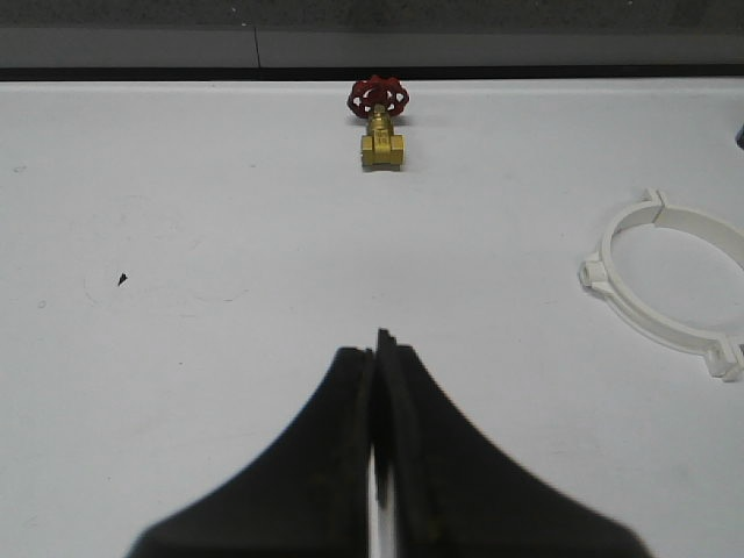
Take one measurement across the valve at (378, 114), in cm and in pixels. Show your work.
True size ≈ 7.3 cm
Opposite edges: (378, 77), (378, 164)
Size in the image = 164 - 77 = 87 px
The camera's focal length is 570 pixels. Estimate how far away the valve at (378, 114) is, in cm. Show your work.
Depth = focal length × true size / size in the image = 570 × 7.3 / 87 = 47.8 cm
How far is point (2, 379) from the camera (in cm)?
34.6
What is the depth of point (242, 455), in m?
0.319
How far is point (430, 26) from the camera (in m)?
0.520
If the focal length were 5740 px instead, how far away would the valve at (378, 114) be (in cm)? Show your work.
Depth = focal length × true size / size in the image = 5740 × 7.3 / 87 = 481.6 cm
